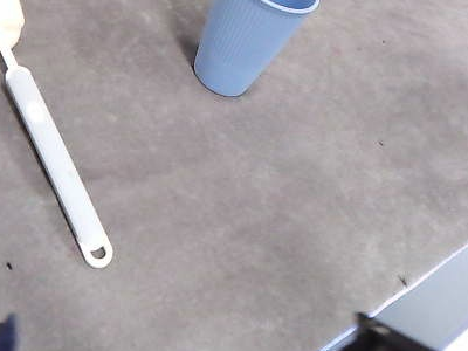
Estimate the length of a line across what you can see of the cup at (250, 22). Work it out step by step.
True span ≈ 7.1 cm
Endpoints: (210, 9), (291, 35)
Span in pixels = √((291 - 210)² + (35 - 9)²) = 85 px
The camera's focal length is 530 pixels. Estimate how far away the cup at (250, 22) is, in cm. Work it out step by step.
Distance = focal length · true span / span in pixels = 530 · 7.1 / 85 = 44.3 cm
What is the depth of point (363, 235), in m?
0.46
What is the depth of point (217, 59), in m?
0.47
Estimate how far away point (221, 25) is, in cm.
44.3
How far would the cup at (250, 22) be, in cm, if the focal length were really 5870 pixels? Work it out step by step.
Distance = focal length · true span / span in pixels = 5870 · 7.1 / 85 = 490.3 cm
